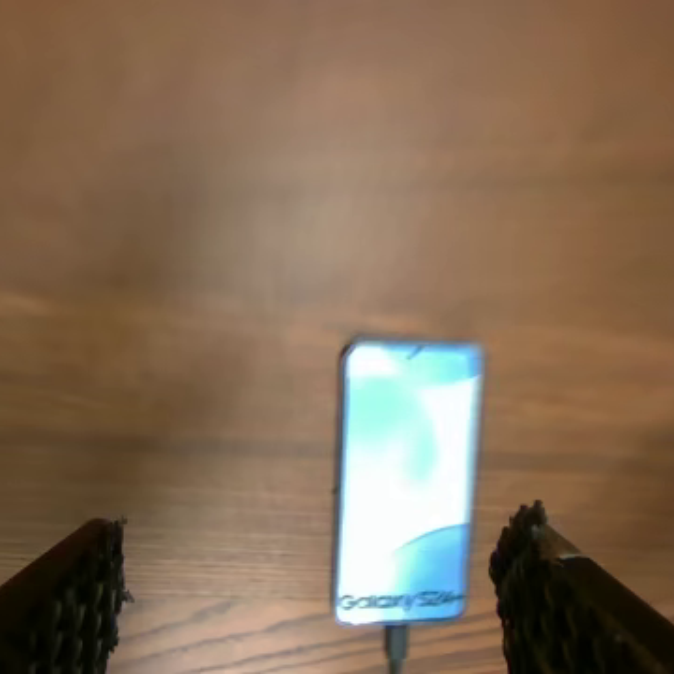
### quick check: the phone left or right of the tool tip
right

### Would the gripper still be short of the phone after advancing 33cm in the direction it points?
no

